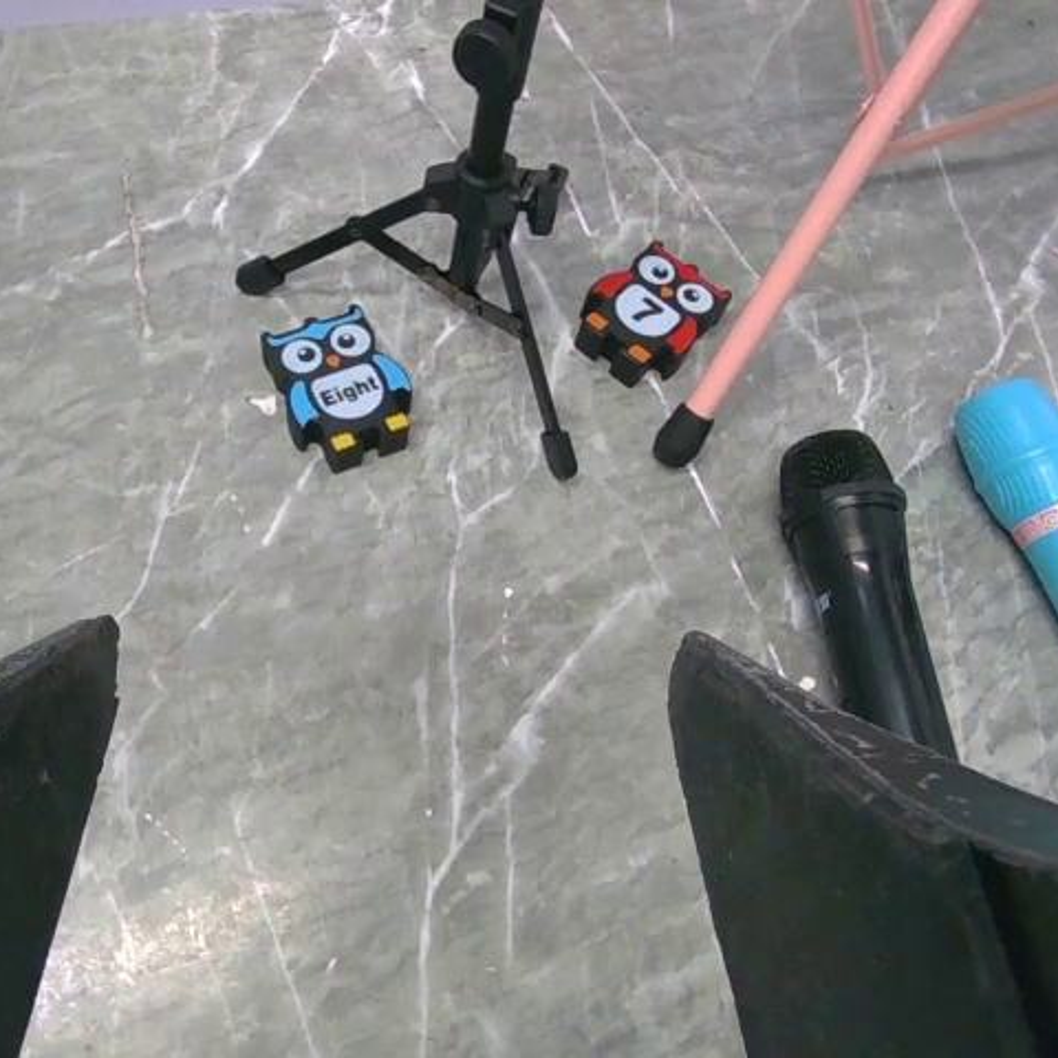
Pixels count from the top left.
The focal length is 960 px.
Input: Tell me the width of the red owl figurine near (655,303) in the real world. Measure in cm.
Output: around 5.3 centimetres
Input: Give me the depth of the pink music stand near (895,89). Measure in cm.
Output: around 34.6 centimetres
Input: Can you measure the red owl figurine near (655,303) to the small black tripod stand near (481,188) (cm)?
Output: around 11.4 centimetres
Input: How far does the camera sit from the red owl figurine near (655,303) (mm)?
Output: around 448 millimetres
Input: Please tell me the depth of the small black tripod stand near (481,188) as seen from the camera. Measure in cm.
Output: around 38.0 centimetres
